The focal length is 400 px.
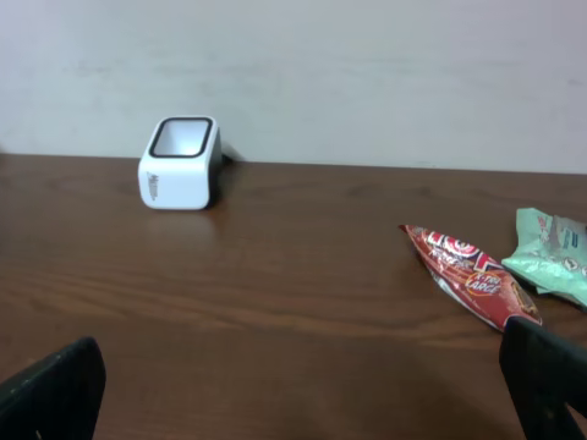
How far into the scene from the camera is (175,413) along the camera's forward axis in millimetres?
264

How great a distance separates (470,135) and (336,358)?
0.407 meters

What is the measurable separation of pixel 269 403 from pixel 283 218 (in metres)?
0.248

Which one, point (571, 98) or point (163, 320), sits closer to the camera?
point (163, 320)

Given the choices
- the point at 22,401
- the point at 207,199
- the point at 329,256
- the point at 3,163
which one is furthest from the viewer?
the point at 3,163

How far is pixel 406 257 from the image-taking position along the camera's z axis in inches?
16.05

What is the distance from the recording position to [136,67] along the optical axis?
581 mm

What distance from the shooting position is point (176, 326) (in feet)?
1.088

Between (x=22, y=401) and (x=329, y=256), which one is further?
(x=329, y=256)

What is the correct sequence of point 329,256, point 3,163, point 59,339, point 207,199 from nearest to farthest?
point 59,339, point 329,256, point 207,199, point 3,163

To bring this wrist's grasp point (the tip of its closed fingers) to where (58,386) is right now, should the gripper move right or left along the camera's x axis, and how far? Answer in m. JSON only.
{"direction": "left", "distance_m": 0.044}

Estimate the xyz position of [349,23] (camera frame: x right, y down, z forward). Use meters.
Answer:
(0.072, -0.254, 0.511)

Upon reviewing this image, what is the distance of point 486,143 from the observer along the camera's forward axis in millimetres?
563

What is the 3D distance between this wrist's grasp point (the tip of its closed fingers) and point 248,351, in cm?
22.6

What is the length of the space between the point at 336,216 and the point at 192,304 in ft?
0.682

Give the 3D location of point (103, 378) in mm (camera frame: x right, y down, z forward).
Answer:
(-46, 38, 95)

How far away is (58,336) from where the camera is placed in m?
0.323

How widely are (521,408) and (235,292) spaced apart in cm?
30.0

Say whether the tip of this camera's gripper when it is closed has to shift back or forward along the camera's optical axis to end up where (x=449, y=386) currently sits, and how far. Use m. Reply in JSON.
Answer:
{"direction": "forward", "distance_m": 0.182}

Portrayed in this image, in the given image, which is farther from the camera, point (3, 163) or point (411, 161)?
point (3, 163)

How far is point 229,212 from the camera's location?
1.628ft

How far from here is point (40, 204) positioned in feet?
1.715

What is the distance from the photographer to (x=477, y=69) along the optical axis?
1.692 ft

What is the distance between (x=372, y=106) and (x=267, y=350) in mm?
385

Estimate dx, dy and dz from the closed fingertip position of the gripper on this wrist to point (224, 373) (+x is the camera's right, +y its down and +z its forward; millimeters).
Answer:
(-50, 78, 196)

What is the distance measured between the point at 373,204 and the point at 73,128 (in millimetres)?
504

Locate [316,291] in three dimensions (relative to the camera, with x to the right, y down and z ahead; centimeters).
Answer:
(2.1, 6.6, 36.6)
